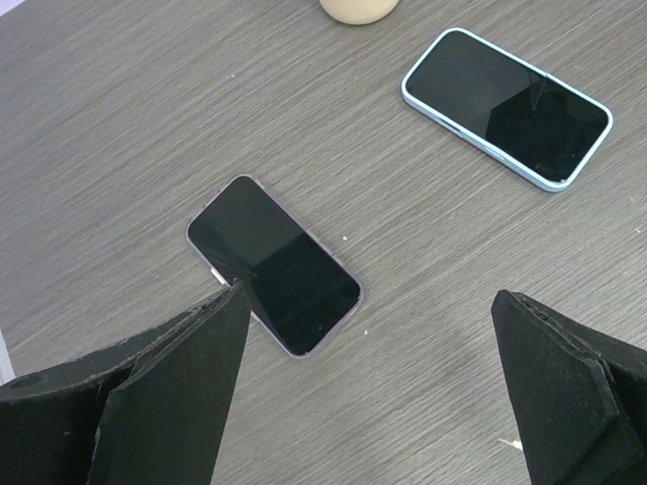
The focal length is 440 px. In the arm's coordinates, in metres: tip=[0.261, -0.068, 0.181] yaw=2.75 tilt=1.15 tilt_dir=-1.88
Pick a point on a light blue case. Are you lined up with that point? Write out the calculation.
Light blue case: at (550, 186)
Spot straight below the gripper: (419, 331)
Gap right in the picture ~ 0.096 m
Gap up in the picture ~ 0.099 m
Picture right, in the arm's axes = (cos(yaw), sin(yaw)) = (cos(2.75), sin(2.75)) = (-0.924, 0.382)
Picture up, in the arm's axes = (-sin(yaw), cos(yaw)) = (-0.382, -0.924)
Move = gap right * picture right + gap up * picture up = 0.096 * (-0.924, 0.382) + 0.099 * (-0.382, -0.924) = (-0.127, -0.055) m
Target = tip + move = (0.261, -0.068) + (-0.127, -0.055) = (0.134, -0.123) m
Distance to move = sqrt((-0.127)**2 + (-0.055)**2) = 0.138 m
Lined up (within 0.02 m)? 0.138 >= 0.02, so no
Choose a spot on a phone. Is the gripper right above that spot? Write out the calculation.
Phone: at (499, 101)
Spot straight below the gripper: (419, 331)
Gap right in the picture ~ 0.066 m
Gap up in the picture ~ 0.170 m
Picture right, in the arm's axes = (cos(yaw), sin(yaw)) = (cos(2.75), sin(2.75)) = (-0.924, 0.382)
Picture up, in the arm's axes = (-sin(yaw), cos(yaw)) = (-0.382, -0.924)
Move = gap right * picture right + gap up * picture up = 0.066 * (-0.924, 0.382) + 0.170 * (-0.382, -0.924) = (-0.126, -0.132) m
Target = tip + move = (0.261, -0.068) + (-0.126, -0.132) = (0.135, -0.200) m
Distance to move = sqrt((-0.126)**2 + (-0.132)**2) = 0.182 m
Lined up (within 0.02 m)? 0.182 >= 0.02, so no
